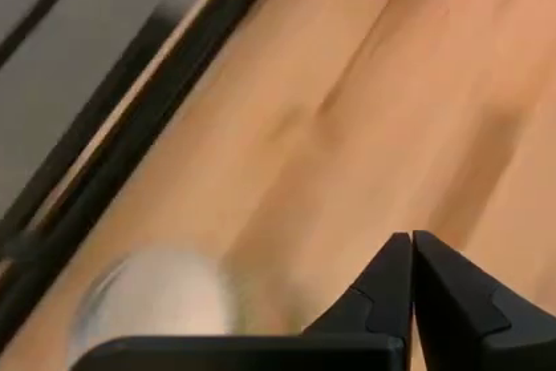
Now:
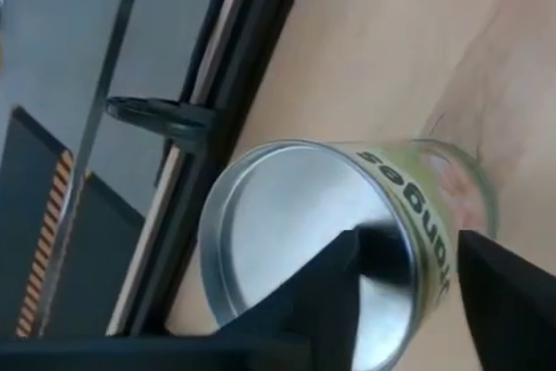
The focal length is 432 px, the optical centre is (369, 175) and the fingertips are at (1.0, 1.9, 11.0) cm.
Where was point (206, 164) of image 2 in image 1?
[34, 279]
